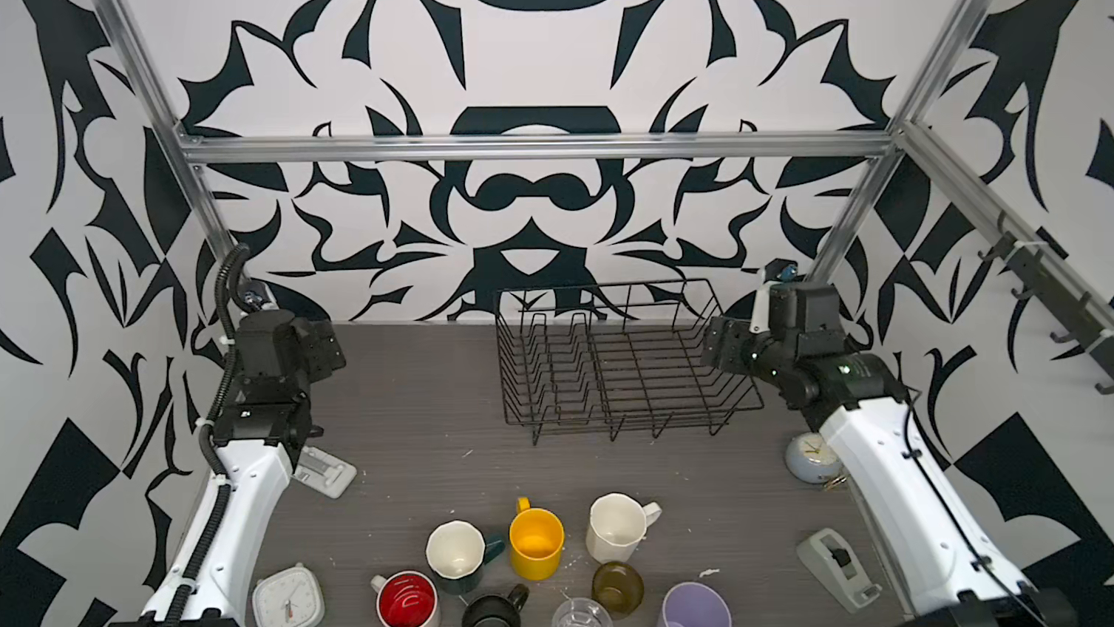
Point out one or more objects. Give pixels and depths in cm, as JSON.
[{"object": "olive glass cup", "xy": [619, 588], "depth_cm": 85.9}, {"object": "cream white mug", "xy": [617, 523], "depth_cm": 88.8}, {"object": "black mug", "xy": [491, 625], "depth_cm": 82.7}, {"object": "grey tape dispenser", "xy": [826, 551], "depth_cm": 86.4}, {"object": "square white clock", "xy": [300, 605], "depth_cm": 82.5}, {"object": "yellow mug", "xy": [536, 538], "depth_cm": 90.2}]
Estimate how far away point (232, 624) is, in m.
0.414
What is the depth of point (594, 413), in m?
1.015
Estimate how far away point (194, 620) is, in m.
0.408
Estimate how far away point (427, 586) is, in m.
0.792
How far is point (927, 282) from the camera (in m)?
0.891
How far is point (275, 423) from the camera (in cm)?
55.9
